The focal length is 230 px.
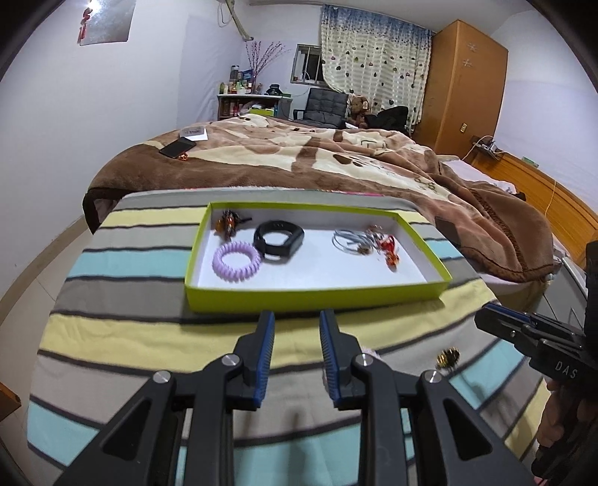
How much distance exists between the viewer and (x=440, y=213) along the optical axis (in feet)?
2.14

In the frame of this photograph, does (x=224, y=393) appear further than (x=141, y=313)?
No

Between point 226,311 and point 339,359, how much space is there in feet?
0.43

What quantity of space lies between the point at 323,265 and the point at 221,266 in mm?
112

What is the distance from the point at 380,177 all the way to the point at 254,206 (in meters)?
0.62

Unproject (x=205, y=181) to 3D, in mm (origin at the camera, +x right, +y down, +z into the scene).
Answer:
(-237, -199, 551)

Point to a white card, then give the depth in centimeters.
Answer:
(194,133), 79.2 centimeters

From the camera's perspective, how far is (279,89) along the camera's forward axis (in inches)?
79.59

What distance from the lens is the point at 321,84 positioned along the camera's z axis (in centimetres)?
208.7

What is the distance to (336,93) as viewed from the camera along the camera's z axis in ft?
6.61

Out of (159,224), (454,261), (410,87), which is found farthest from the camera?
(410,87)

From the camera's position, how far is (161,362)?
0.14 meters

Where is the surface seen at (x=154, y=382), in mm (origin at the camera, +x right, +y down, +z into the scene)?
(-48, 43, 59)

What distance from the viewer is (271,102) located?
207.2cm

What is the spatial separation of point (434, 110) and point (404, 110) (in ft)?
1.62

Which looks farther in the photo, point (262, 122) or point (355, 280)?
point (262, 122)

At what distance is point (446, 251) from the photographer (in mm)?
328

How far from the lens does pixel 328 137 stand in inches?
45.39
